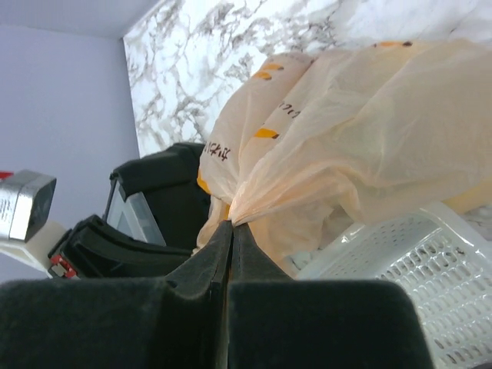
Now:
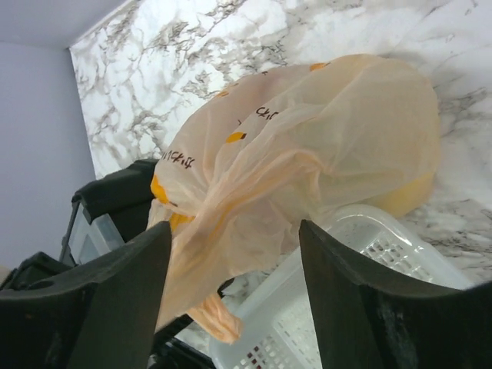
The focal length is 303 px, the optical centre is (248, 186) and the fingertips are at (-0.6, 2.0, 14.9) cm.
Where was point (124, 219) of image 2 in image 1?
[156, 199]
